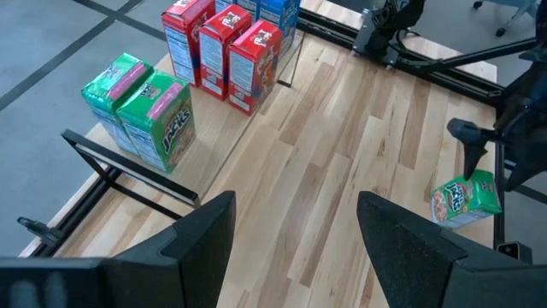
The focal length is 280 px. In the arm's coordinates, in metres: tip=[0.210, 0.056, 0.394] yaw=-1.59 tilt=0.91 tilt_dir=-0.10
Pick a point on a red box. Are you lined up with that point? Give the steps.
Red box: at (228, 24)
Going straight down, the gripper lands at: (256, 298)
Offset right in the picture ≈ -0.060 m
Offset up in the picture ≈ 0.298 m
Picture right, in the arm's axes = (cos(yaw), sin(yaw)) = (cos(-1.59), sin(-1.59)) = (-0.019, -1.000)
Picture up, in the arm's axes = (-sin(yaw), cos(yaw)) = (1.000, -0.019)
Move = offset right × picture right + offset up × picture up = -0.060 × (-0.019, -1.000) + 0.298 × (1.000, -0.019) = (0.299, 0.054) m
Target = tip + move = (0.210, 0.056) + (0.299, 0.054) = (0.509, 0.110) m
Length of the move = √(0.299² + 0.054²) = 0.304 m
Lined up (within 0.02 m)? 0.304 ≥ 0.02, so no
